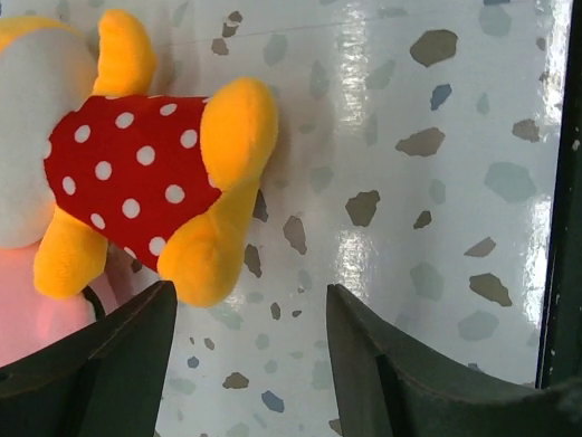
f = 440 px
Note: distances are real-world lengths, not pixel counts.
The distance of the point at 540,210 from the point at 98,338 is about 18cm.
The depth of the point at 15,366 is 8cm.
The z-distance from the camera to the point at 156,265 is 18cm.
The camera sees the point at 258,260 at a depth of 24cm.
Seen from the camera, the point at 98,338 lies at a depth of 9cm.
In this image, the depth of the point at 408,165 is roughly 20cm.
